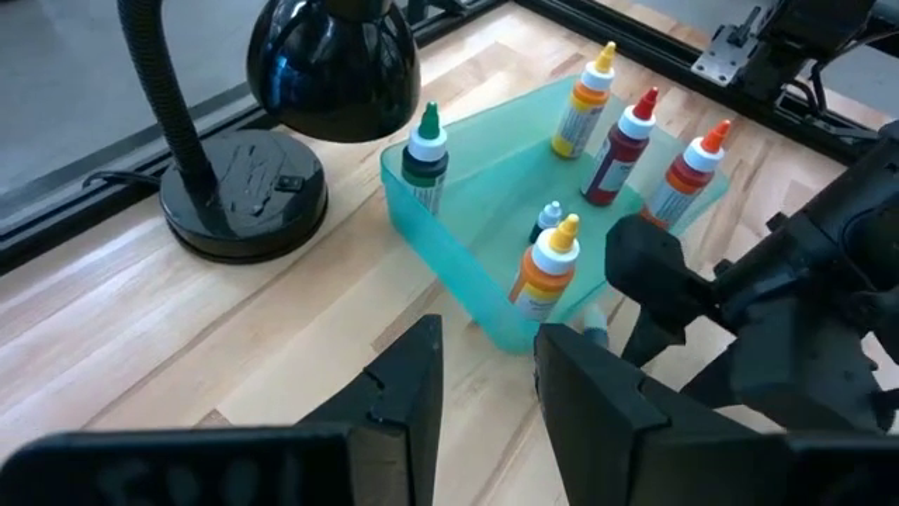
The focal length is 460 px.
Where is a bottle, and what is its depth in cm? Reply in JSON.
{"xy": [625, 142], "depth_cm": 38.8}
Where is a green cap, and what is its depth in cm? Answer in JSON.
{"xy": [429, 128], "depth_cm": 32.6}
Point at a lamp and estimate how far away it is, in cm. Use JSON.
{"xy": [332, 61], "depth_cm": 28.8}
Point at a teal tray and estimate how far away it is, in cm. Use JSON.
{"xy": [507, 174], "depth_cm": 45.0}
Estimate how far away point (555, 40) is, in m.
0.623
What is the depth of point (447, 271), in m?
0.348
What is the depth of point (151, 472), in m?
0.035
